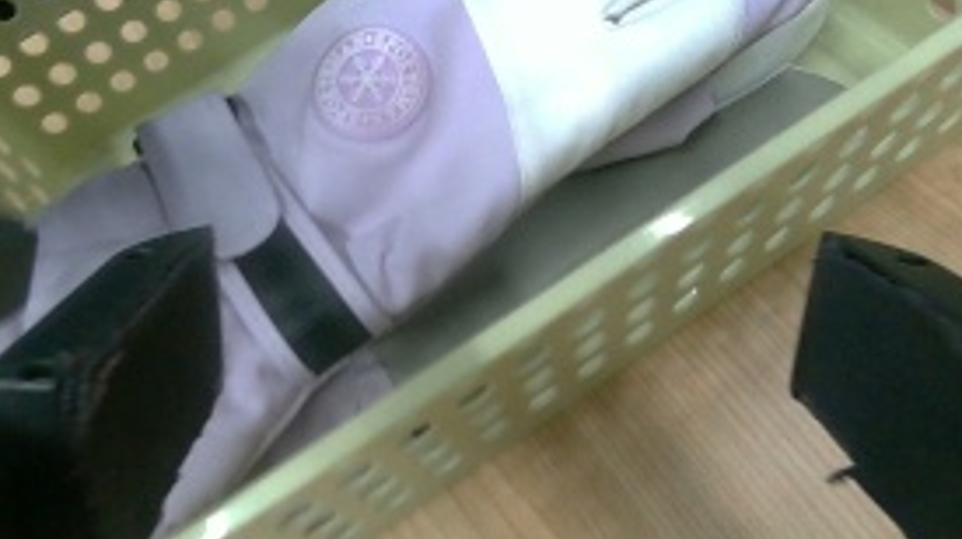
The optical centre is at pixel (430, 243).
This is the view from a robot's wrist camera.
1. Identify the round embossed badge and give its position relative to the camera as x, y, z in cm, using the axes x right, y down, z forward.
(-1.4, -4.3, 18.9)
